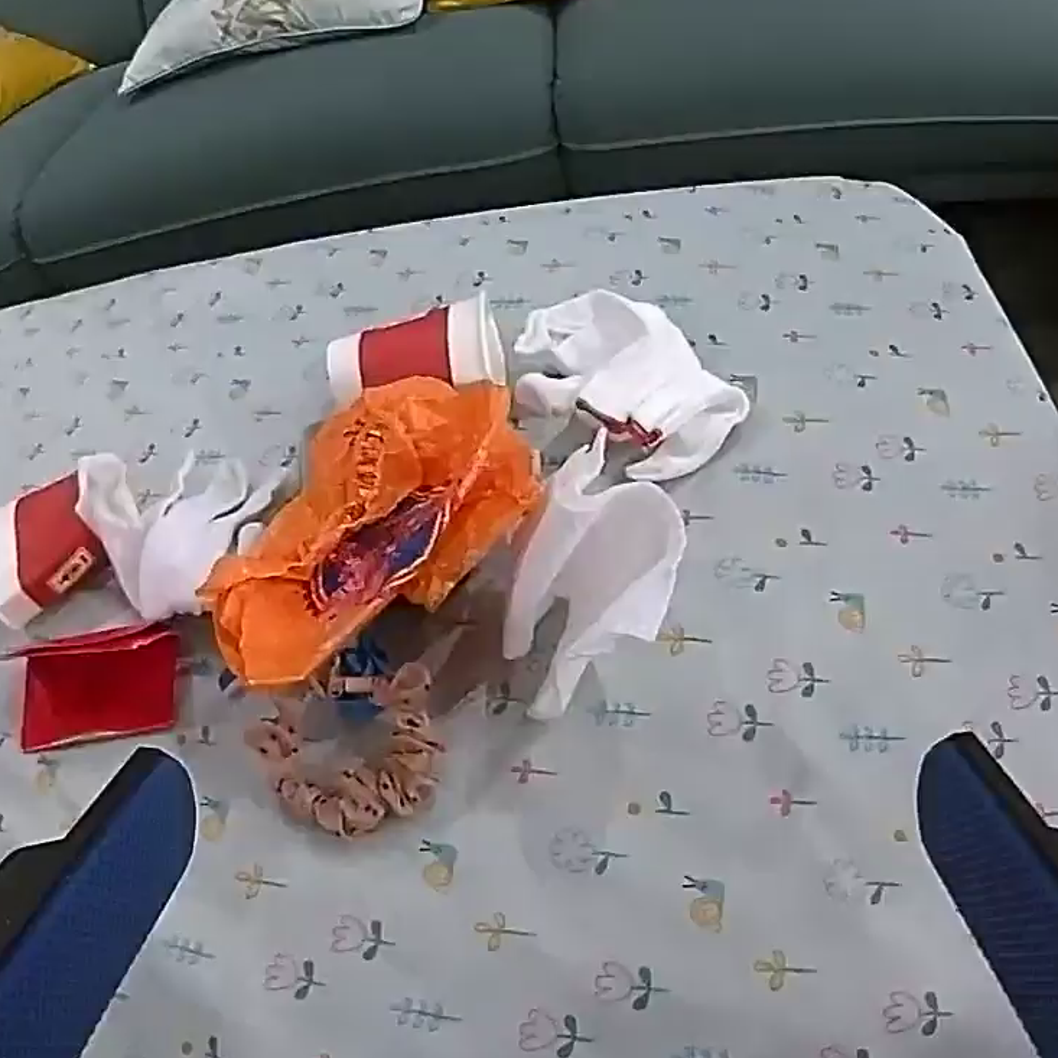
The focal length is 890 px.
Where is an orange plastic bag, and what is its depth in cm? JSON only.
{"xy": [420, 469], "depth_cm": 35.7}
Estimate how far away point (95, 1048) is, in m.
0.258
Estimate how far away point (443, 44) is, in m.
0.936
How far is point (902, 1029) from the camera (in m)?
0.233
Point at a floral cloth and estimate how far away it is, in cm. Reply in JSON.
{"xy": [661, 1003], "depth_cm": 25.5}
